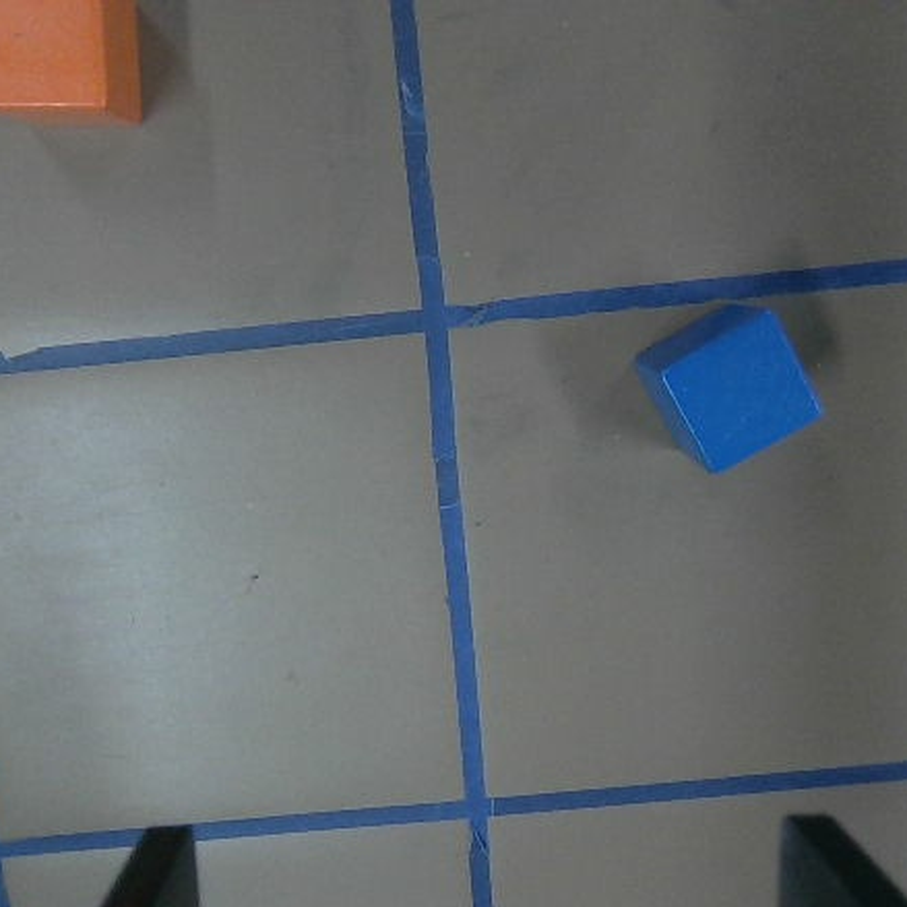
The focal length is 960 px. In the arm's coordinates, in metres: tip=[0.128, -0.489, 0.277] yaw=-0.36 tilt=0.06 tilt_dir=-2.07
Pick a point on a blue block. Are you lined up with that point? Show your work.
Blue block: pixel (730, 391)
Where the gripper would land: (443, 516)
Offset right in the image ~ 0.111 m
Offset up in the image ~ 0.058 m
Image right, in the arm's axes = (cos(yaw), sin(yaw)) = (cos(-0.36), sin(-0.36)) = (0.936, -0.352)
Image up, in the arm's axes = (-sin(yaw), cos(yaw)) = (0.352, 0.936)
Move = offset right * image right + offset up * image up = 0.111 * (0.936, -0.352) + 0.058 * (0.352, 0.936) = (0.124, 0.015) m
New position = tip + move = (0.128, -0.489) + (0.124, 0.015) = (0.252, -0.474) m
Length of the move = sqrt(0.124**2 + 0.015**2) = 0.125 m
Lined up (within 0.02 m)? 0.125 >= 0.02, so no
